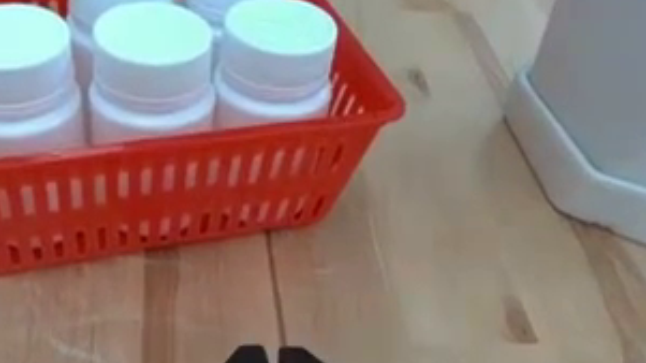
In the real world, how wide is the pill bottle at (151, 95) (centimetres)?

3.4

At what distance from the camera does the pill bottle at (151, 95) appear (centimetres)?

20.7

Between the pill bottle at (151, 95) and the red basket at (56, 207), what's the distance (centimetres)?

4.4

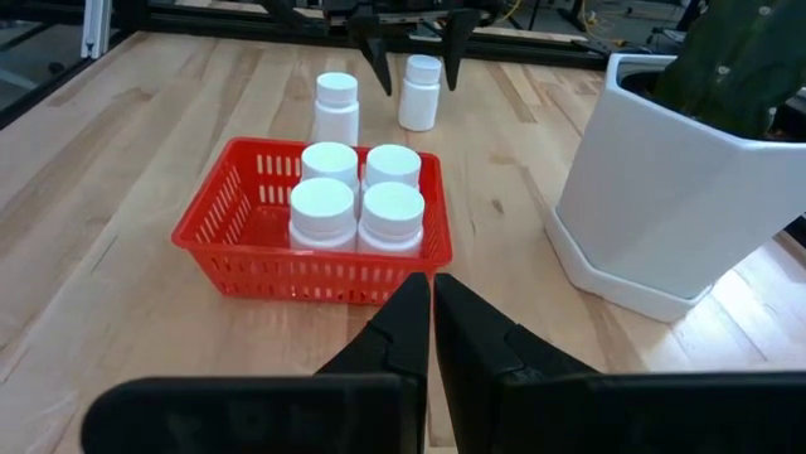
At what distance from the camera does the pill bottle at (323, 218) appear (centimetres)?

22.3

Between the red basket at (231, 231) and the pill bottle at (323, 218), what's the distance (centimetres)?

9.4

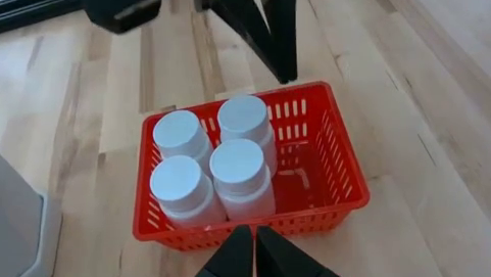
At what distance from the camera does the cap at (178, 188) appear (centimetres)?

23.0

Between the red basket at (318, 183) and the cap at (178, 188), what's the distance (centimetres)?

12.8

